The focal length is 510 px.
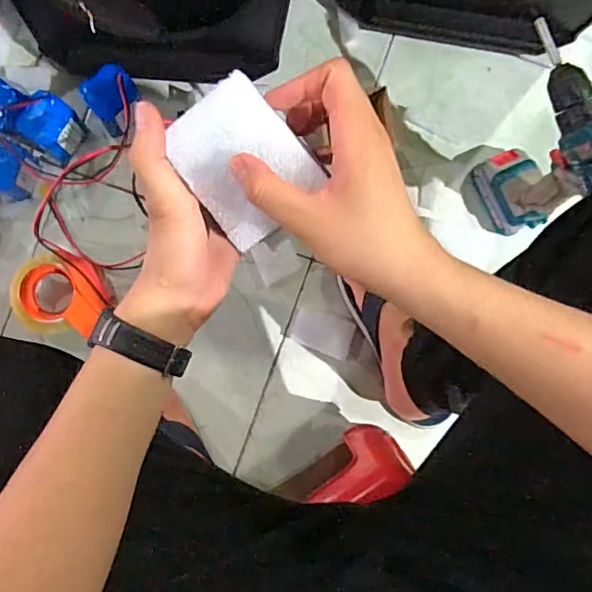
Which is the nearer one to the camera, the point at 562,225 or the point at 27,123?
the point at 562,225

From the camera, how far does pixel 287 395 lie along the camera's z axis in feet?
2.52

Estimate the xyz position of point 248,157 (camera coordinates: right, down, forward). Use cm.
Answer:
(-3.0, -8.1, 29.7)

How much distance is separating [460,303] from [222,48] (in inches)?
22.83

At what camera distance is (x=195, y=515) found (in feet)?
1.32

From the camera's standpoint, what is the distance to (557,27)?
780mm

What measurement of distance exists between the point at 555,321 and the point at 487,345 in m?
0.03

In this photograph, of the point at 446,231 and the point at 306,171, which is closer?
the point at 306,171

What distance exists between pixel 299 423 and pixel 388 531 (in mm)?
352

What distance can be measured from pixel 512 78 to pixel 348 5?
0.890ft

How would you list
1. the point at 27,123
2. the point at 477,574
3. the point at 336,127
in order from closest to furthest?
1. the point at 336,127
2. the point at 477,574
3. the point at 27,123

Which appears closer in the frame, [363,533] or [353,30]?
[363,533]

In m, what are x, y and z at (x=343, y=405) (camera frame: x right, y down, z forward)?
(0.063, 0.164, 0.785)

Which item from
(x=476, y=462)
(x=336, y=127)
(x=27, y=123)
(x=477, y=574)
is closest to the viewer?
(x=336, y=127)

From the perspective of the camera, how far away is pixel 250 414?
0.76 metres

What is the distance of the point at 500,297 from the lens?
285 mm

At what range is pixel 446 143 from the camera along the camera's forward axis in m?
0.81

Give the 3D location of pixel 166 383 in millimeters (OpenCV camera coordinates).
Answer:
(-85, 56, 319)

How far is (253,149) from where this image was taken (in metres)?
0.30

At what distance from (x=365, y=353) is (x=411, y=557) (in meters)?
0.38

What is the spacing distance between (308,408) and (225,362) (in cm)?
14.0

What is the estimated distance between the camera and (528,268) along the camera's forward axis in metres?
0.45

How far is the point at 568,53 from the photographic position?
81.1cm
